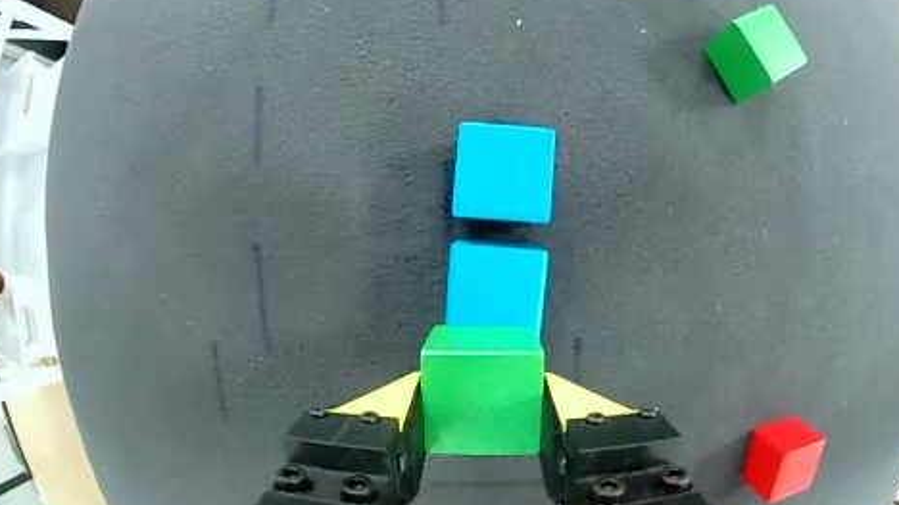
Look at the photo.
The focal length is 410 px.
Tell me the width of the end blue cube @ (504, 160) in the real world. (Unit: inches)
That'd be about 1.2 inches.

How far does the end blue cube @ (504, 160) lie from the point of view of this shot, in inches?
Its depth is about 4.8 inches.

I need the actual distance from the end blue cube @ (504, 160) to the green cube @ (755, 52), not the on-screen one. (Unit: inches)
Somewhere around 4.3 inches.

